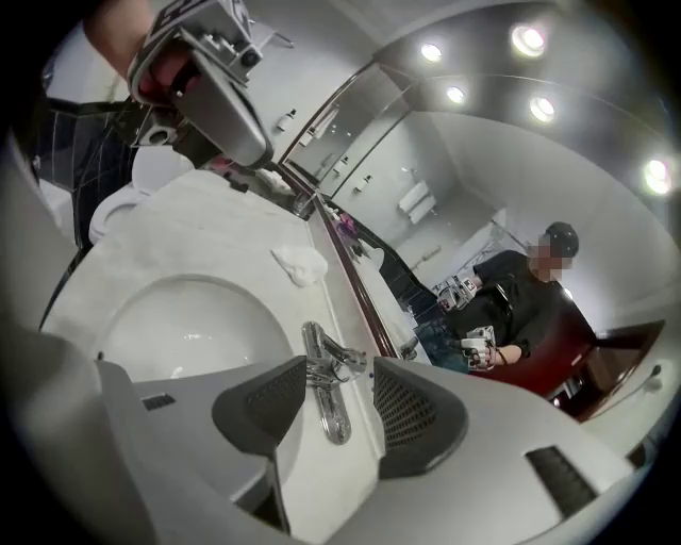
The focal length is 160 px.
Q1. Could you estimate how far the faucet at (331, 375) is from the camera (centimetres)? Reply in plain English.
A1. The range from the camera to the faucet at (331, 375) is 24.9 centimeters.

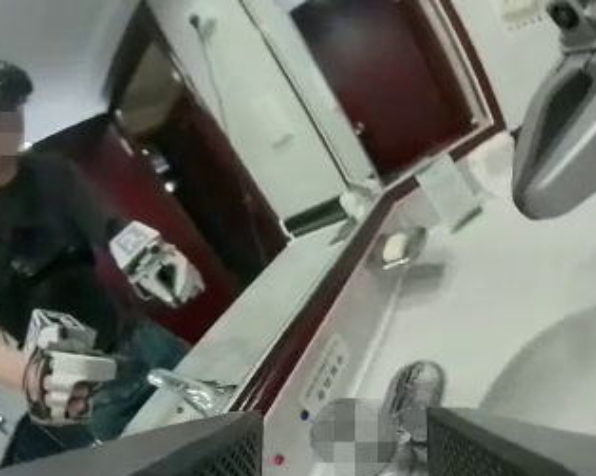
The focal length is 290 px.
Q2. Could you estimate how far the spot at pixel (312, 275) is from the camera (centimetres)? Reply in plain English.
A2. The range from the camera to the spot at pixel (312, 275) is 72.3 centimeters.

